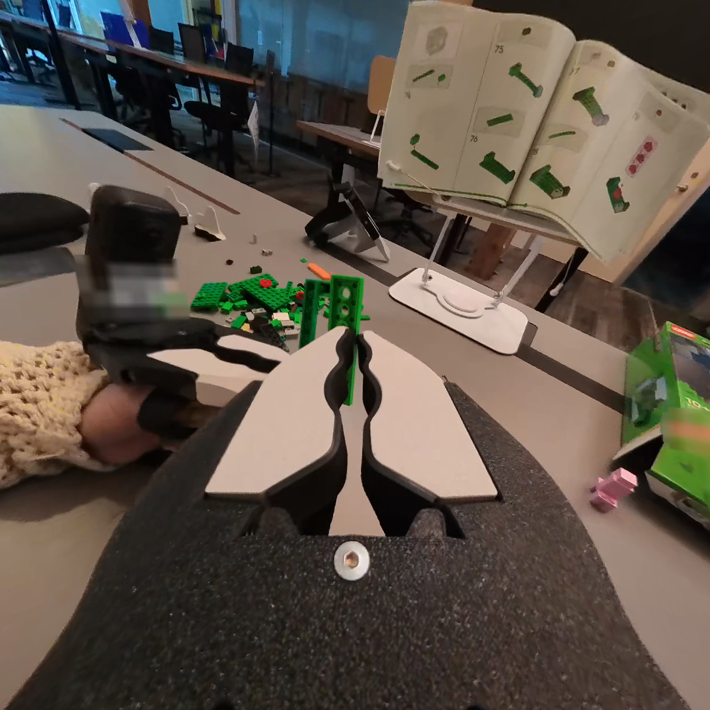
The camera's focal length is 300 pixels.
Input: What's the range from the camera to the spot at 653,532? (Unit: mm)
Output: 278 mm
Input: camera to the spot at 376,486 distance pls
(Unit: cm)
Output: 7.1 cm
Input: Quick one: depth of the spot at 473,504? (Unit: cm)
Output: 6.2 cm
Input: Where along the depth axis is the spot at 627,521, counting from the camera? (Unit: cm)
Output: 28.1 cm
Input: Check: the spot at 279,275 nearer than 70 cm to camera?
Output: yep
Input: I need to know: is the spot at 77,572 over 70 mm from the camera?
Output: yep
